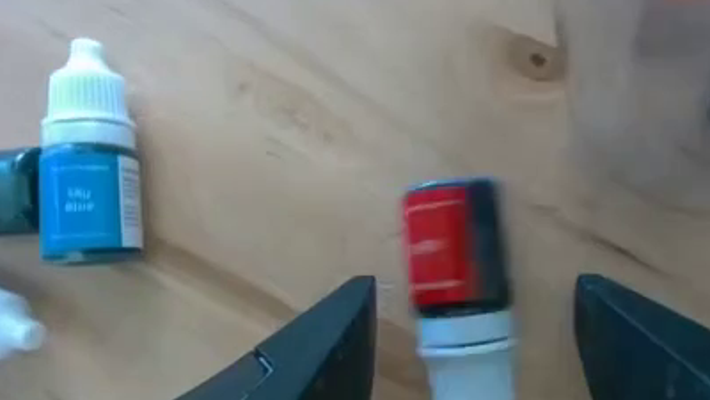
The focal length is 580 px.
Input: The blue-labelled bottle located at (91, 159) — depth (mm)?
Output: 116 millimeters.
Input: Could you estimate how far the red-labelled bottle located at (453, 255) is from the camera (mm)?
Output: 94 millimeters.
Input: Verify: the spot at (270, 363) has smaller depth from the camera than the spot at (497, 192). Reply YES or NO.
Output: YES.
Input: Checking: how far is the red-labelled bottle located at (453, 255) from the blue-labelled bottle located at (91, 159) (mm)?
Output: 71 millimeters.
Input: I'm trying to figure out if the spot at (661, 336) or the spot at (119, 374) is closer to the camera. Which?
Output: The spot at (661, 336).
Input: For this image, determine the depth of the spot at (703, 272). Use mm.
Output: 90 millimeters.
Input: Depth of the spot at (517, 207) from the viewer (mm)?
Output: 100 millimeters.
